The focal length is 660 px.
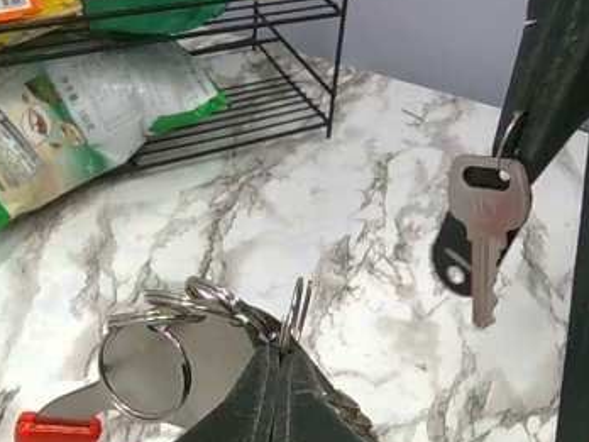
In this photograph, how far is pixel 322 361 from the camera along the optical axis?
509 millimetres

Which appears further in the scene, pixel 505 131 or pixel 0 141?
pixel 0 141

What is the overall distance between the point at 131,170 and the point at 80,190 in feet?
0.175

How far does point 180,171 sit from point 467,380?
1.120 feet

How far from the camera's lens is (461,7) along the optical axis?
0.800 metres

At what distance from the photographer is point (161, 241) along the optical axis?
59.0cm

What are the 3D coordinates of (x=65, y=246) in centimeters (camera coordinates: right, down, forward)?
(-19.8, 2.3, 57.7)

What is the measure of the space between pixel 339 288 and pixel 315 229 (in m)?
0.075

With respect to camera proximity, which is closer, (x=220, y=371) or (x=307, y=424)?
(x=307, y=424)

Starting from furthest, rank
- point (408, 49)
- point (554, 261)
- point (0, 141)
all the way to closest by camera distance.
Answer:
point (408, 49) → point (554, 261) → point (0, 141)

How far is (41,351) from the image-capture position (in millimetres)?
494

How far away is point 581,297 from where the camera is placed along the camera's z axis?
0.585 metres

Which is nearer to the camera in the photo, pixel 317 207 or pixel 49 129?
pixel 49 129

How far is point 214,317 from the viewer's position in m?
0.157

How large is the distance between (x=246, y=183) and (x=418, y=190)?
0.174 metres

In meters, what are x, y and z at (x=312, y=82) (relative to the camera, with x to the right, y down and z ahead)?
(0.022, -0.164, 0.810)

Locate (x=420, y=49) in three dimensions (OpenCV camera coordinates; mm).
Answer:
(159, -214, 851)

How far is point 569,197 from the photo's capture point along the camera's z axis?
68.9 cm

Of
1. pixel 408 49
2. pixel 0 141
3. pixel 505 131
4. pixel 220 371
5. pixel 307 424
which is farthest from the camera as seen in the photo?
pixel 408 49

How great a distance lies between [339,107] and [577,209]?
0.933 feet

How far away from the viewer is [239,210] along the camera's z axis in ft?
2.066

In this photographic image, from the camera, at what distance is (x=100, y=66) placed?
0.587m

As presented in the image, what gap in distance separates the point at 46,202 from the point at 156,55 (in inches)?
6.53
